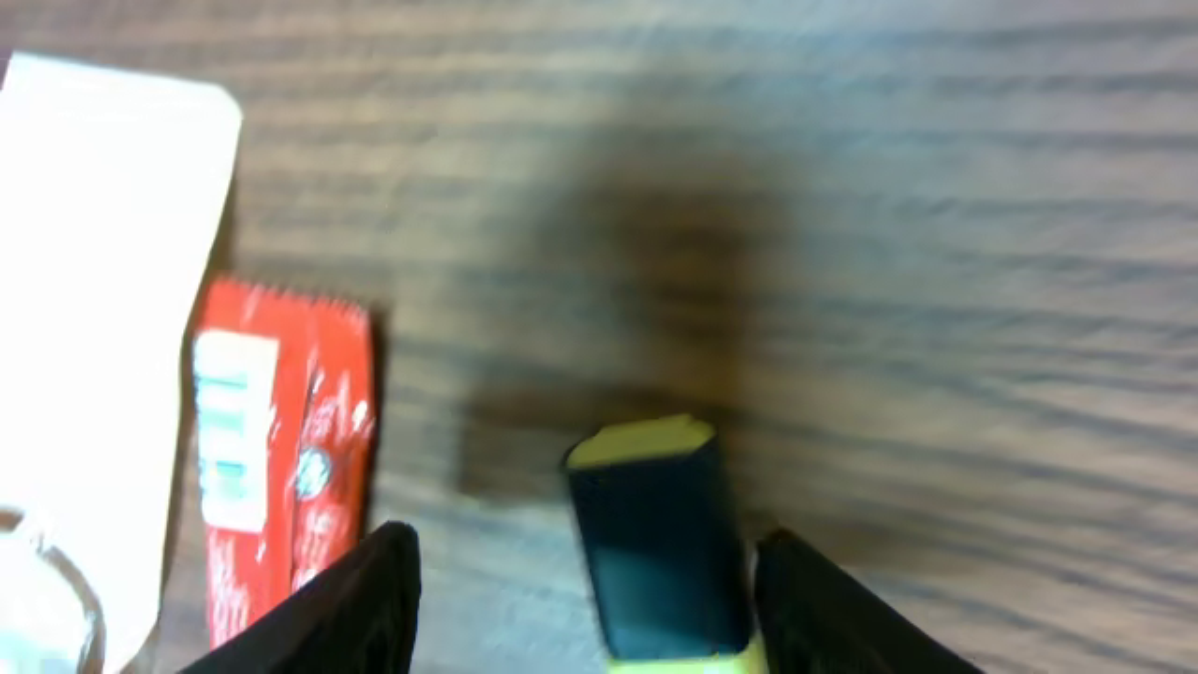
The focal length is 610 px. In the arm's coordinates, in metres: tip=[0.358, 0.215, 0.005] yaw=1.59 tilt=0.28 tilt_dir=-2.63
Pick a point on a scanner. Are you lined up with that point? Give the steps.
Scanner: at (656, 545)
Where the gripper would land: (592, 557)
Gap right in the image ≈ 0.010 m
Gap up in the image ≈ 0.006 m
Image right, in the arm's axes = (cos(yaw), sin(yaw)) = (cos(1.59), sin(1.59)) = (-0.019, 1.000)
Image up, in the arm's axes = (-sin(yaw), cos(yaw)) = (-1.000, -0.019)
Move = gap right × image right + gap up × image up = 0.010 × (-0.019, 1.000) + 0.006 × (-1.000, -0.019) = (-0.006, 0.010) m
Target = tip + move = (0.358, 0.215) + (-0.006, 0.010) = (0.352, 0.225) m
Length of the move = √((-0.006)² + 0.010²) = 0.012 m
Lined up (within 0.02 m)? 0.012 < 0.02, so yes
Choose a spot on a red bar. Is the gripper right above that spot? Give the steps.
Red bar: at (283, 470)
Where the gripper would land: (592, 557)
Gap right in the image ≈ -0.055 m
Gap up in the image ≈ 0.009 m
Image right, in the arm's axes = (cos(yaw), sin(yaw)) = (cos(1.59), sin(1.59)) = (-0.019, 1.000)
Image up, in the arm's axes = (-sin(yaw), cos(yaw)) = (-1.000, -0.019)
Move = gap right × image right + gap up × image up = -0.055 × (-0.019, 1.000) + 0.009 × (-1.000, -0.019) = (-0.008, -0.055) m
Target = tip + move = (0.358, 0.215) + (-0.008, -0.055) = (0.350, 0.160) m
Length of the move = √((-0.008)² + (-0.055)²) = 0.056 m
Lined up (within 0.02 m)? 0.056 ≥ 0.02, so no
